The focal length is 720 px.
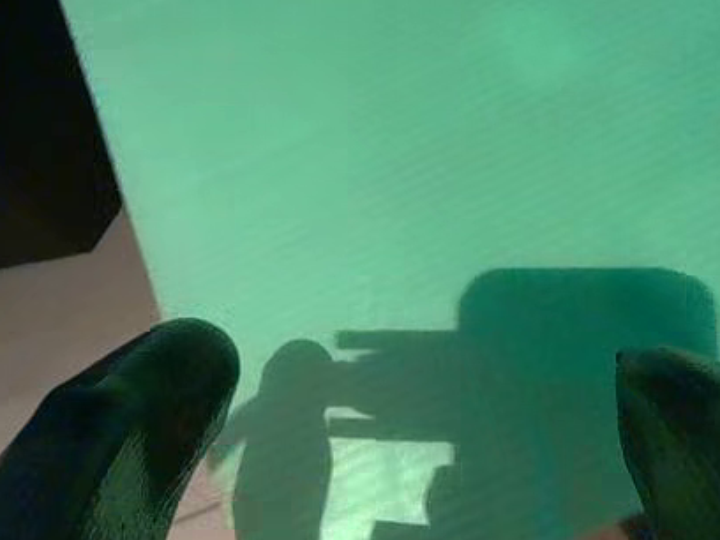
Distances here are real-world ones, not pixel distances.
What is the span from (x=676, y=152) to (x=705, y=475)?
0.308ft

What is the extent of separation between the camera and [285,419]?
0.466ft

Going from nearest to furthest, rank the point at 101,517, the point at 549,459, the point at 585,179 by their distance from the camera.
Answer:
the point at 101,517 → the point at 549,459 → the point at 585,179

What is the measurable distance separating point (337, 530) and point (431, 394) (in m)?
0.031

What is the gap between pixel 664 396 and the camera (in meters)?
0.087

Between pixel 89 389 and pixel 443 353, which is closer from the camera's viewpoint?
pixel 89 389

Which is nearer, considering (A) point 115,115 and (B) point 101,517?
(B) point 101,517

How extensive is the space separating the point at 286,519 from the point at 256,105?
10.5 centimetres

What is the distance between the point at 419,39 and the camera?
0.183 meters

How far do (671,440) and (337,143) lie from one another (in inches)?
4.35

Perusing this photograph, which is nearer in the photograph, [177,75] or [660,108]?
[660,108]

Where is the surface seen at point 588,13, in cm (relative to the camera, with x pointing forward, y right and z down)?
(17.5, 5.5, -6.2)

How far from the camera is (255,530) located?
130mm

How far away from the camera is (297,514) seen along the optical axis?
13.1 centimetres

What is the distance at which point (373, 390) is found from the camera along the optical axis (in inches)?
5.56

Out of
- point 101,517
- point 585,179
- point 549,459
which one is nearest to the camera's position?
point 101,517

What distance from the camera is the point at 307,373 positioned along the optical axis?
0.481ft

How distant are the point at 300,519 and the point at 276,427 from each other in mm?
19

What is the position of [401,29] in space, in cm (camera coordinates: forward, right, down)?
(18.6, 1.0, -6.1)

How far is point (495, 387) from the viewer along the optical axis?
134 mm

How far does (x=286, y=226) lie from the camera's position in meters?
0.166

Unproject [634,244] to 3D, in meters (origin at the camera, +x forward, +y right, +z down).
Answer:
(0.145, 0.055, -0.005)

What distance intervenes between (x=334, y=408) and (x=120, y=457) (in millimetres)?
74
